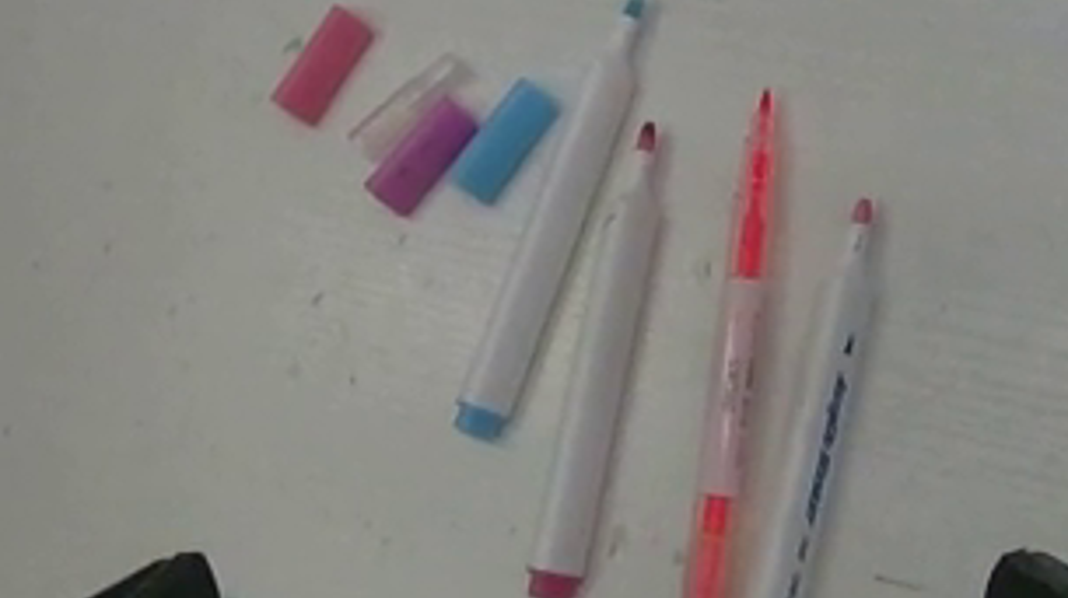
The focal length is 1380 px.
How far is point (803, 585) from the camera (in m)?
0.295
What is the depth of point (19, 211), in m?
0.387
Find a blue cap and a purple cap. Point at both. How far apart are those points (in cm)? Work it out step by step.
Blue cap: at (526, 113), depth ≈ 33.2 cm
Purple cap: at (425, 155), depth ≈ 33.9 cm
Difference in the image plane ≈ 2.7 cm
Depth difference = 33.9 − 33.2 = 0.7 cm
Total distance = √(difference in the image plane² + depth difference²) = √(2.7² + 0.7²) = 2.8 cm
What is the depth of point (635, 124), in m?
0.328
